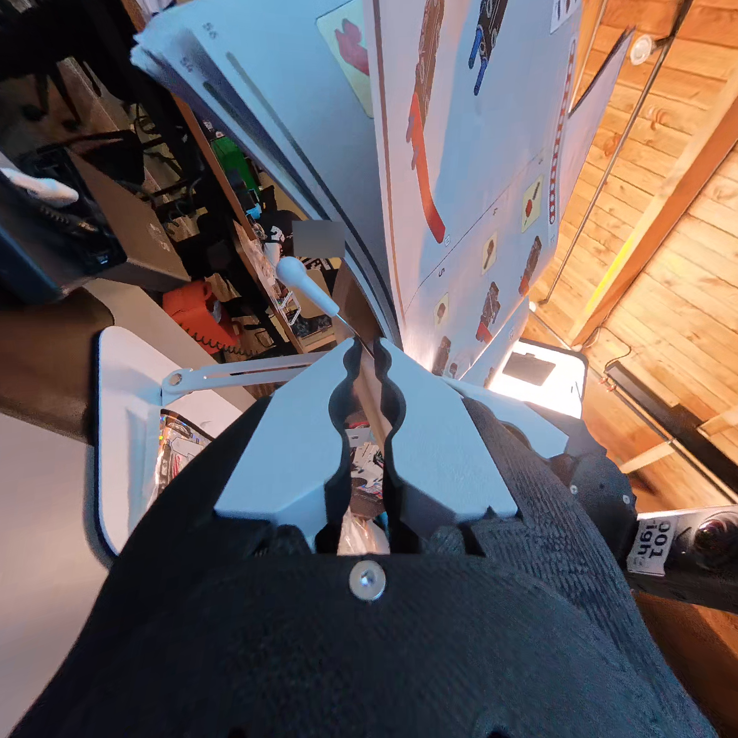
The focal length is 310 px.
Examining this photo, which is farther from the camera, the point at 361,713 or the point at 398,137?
the point at 398,137

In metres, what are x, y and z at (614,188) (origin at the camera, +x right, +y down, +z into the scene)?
(1.990, -1.458, 2.506)

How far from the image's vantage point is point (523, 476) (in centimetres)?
7.2

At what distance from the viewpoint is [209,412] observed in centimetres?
29.9

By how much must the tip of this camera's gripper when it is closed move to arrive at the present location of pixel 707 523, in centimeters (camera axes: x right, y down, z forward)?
(17.1, 9.3, 0.4)

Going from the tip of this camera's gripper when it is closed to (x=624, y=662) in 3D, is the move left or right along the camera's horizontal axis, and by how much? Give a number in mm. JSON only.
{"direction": "right", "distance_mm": 36}

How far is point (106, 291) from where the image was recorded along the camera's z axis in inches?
9.27

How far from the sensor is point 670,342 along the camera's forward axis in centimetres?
259.2

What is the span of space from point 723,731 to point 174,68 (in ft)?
19.254

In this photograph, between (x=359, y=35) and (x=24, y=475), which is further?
(x=24, y=475)

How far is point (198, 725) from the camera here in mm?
37

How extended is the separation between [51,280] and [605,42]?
11.616 ft

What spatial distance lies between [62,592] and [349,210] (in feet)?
0.608

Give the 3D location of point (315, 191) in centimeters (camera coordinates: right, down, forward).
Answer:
(-1.8, -6.1, 10.6)

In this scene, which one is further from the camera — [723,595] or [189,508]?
[723,595]

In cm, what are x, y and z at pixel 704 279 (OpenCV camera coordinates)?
(237.5, -63.3, 219.3)

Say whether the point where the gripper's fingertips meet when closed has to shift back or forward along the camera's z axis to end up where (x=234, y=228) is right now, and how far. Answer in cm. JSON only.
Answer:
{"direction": "forward", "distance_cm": 132.5}

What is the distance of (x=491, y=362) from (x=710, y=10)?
292.2 centimetres

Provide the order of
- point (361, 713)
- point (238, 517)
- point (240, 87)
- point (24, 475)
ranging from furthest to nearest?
point (24, 475) > point (240, 87) > point (238, 517) > point (361, 713)

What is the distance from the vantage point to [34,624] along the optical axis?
109mm

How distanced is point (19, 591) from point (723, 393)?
3634 millimetres

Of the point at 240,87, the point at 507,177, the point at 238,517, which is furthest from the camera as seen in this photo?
the point at 507,177

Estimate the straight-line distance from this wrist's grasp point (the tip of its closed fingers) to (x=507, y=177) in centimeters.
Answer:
10.9

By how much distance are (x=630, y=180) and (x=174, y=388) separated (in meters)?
3.370

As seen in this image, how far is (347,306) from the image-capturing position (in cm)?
14.4

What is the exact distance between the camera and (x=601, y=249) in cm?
282.2

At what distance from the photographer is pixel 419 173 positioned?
0.106 meters
